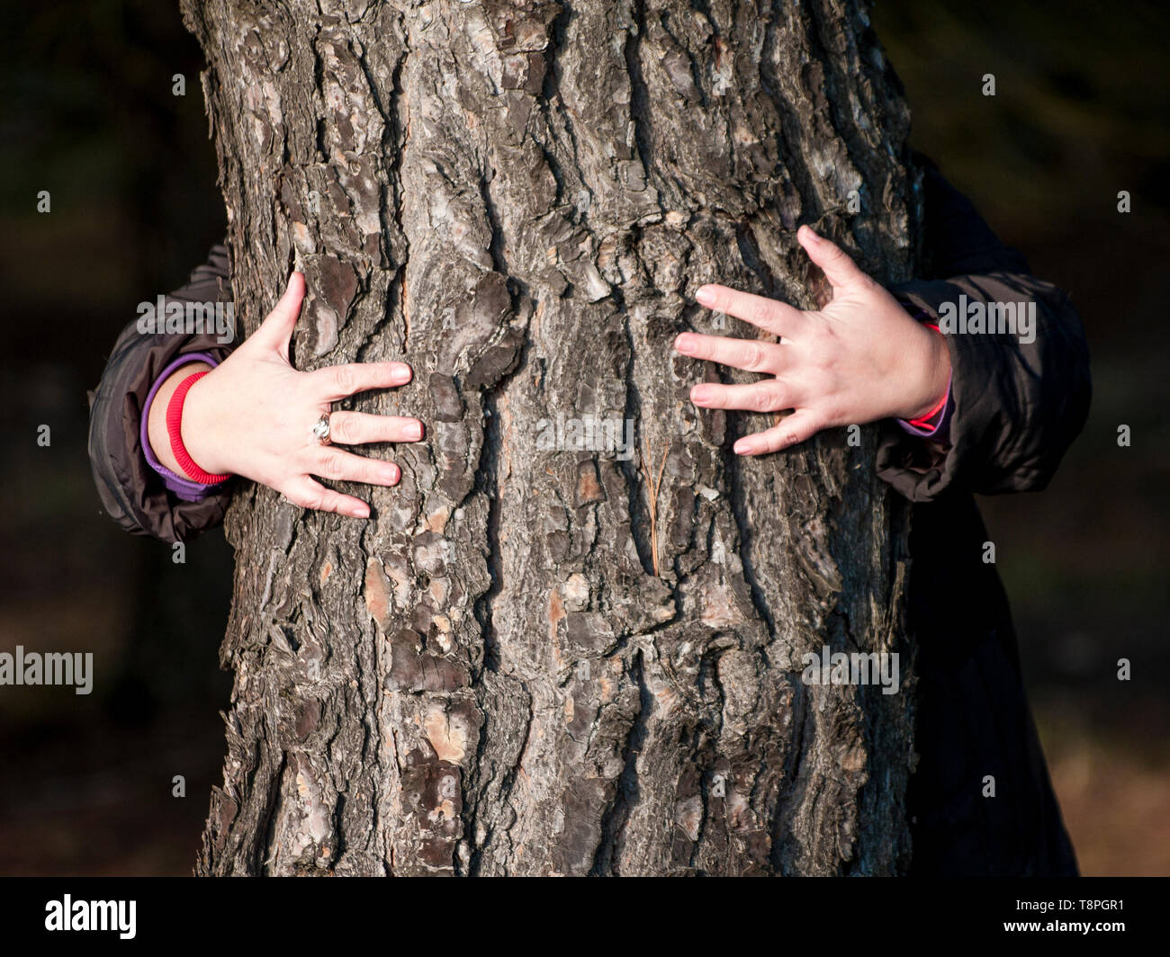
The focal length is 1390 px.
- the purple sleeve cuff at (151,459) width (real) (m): 0.07
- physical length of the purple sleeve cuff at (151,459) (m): 0.09
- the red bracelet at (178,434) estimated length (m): 0.07
